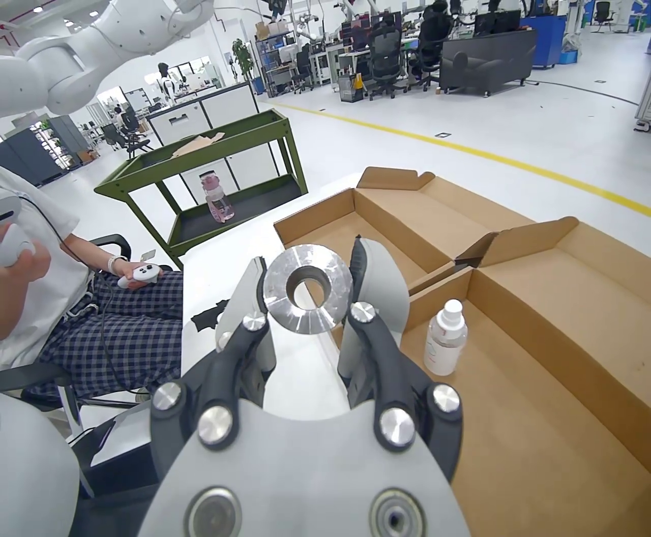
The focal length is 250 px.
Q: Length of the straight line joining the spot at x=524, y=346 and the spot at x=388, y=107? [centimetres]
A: Approximately 405.1 centimetres
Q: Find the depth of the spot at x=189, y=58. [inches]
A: Approximately 199.9 inches
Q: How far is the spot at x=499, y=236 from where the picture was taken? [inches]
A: Approximately 12.6 inches
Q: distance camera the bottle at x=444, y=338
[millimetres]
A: Approximately 246 millimetres
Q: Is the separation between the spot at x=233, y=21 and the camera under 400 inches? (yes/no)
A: Yes
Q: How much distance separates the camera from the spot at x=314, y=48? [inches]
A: Approximately 192.6 inches
